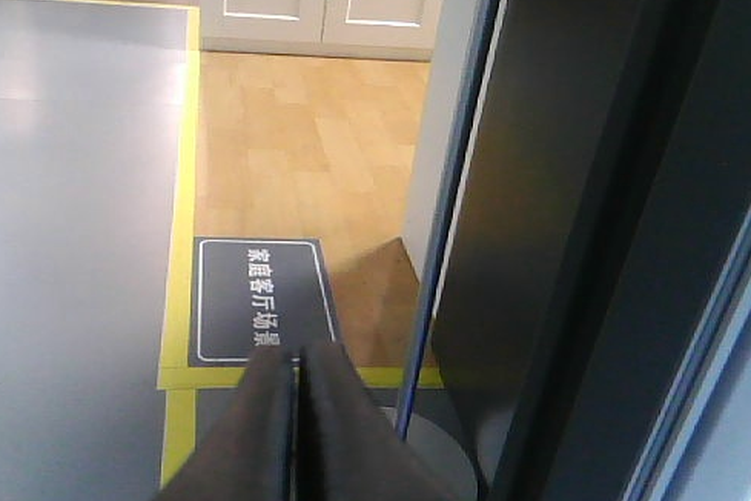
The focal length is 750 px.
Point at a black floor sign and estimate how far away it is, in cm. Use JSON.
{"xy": [261, 292], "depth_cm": 168.2}
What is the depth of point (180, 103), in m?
2.581
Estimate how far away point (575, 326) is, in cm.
38.1
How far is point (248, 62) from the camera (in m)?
3.003
